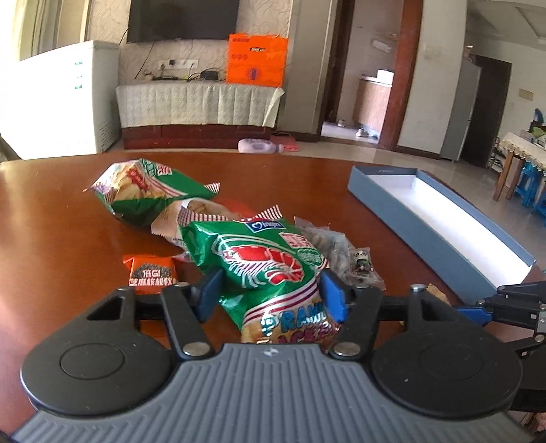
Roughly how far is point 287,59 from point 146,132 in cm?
133.4

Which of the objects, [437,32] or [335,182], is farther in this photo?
[437,32]

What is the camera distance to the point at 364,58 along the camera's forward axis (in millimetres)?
3169

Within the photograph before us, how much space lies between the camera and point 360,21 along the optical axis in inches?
110.54

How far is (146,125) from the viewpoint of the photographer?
1708mm

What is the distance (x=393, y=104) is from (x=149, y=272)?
3.006 metres

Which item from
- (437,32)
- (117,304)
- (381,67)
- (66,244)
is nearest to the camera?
(117,304)

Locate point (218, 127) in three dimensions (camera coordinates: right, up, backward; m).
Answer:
(-0.403, 0.635, -1.829)

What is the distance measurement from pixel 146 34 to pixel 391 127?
2670 mm

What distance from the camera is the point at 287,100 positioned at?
84.75 inches

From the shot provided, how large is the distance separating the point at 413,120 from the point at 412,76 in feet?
1.718

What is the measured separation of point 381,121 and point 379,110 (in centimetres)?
15.7

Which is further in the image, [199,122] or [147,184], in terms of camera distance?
[199,122]

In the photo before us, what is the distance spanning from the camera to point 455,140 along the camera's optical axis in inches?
109.19

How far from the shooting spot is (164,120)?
1.710 m

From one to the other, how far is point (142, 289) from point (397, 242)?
288mm

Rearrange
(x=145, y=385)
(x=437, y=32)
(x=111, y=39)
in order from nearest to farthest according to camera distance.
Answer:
1. (x=145, y=385)
2. (x=111, y=39)
3. (x=437, y=32)

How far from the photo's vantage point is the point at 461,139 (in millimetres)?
2790

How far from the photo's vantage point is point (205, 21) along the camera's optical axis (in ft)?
5.314

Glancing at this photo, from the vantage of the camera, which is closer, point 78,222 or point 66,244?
point 66,244

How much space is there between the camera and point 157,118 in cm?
169.1

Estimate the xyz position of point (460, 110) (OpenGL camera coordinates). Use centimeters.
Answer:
(253.3, 135.8, -253.4)

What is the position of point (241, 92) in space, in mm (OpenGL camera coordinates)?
(-219, 856, -1680)
